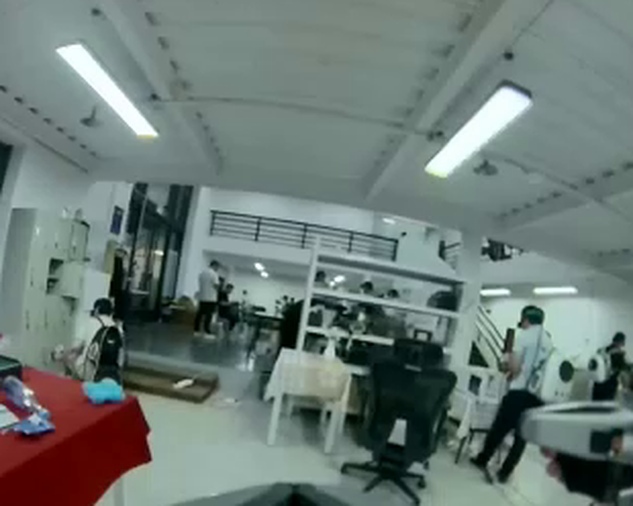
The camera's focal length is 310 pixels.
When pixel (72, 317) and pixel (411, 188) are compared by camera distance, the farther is pixel (411, 188).
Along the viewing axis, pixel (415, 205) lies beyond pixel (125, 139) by 3.0ft.
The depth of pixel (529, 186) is 10.8ft.
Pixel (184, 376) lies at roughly 11.1ft from the camera.
